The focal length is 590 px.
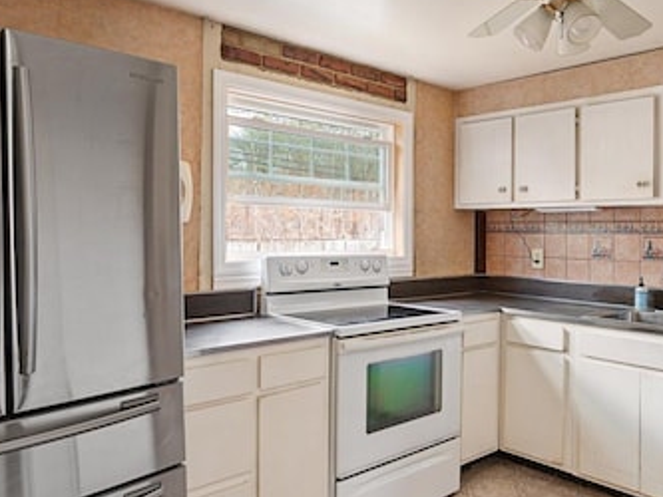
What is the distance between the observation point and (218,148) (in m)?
2.96

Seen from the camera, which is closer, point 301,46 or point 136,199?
point 136,199

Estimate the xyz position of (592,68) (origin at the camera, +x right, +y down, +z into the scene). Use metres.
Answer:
(1.50, -1.04, 3.18)

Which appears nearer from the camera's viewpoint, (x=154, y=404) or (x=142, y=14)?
(x=154, y=404)

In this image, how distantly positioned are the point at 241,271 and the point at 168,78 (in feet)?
4.41

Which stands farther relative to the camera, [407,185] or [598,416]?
[407,185]

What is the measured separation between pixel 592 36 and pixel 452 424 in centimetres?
194

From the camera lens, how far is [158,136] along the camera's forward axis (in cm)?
182

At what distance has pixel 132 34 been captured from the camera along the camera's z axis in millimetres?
2710

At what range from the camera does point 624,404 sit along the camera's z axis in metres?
2.61

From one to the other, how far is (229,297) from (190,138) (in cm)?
76

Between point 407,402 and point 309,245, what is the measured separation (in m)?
1.06

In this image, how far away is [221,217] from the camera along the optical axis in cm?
298

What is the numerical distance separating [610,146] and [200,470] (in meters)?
2.47

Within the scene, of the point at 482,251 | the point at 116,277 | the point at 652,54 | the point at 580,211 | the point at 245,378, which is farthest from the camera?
the point at 482,251

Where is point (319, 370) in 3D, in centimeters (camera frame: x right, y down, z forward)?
(-3, 51, 252)

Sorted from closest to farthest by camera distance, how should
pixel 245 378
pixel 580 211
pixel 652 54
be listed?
pixel 245 378
pixel 652 54
pixel 580 211

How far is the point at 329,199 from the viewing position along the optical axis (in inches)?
136

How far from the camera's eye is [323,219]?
345 centimetres

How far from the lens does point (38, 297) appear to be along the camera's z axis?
1623mm

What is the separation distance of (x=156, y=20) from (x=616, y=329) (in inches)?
99.2

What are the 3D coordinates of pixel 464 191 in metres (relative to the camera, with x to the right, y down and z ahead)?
(0.89, -0.38, 3.83)

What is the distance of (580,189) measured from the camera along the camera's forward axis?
3.12 m
